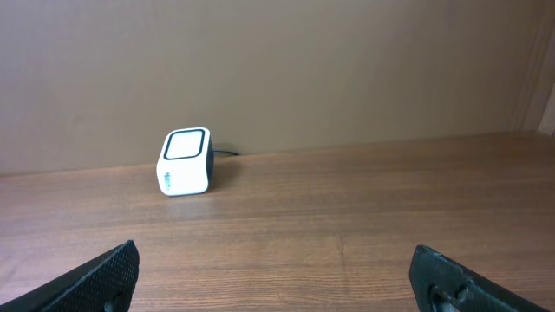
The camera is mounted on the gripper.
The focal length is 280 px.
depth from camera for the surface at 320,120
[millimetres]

610 mm

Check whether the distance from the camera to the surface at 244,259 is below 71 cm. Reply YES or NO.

YES

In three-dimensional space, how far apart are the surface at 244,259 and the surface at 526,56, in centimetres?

65.2 cm

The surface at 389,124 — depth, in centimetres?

61.1 cm

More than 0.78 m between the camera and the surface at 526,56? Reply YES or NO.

NO

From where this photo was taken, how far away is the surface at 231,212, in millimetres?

449 mm

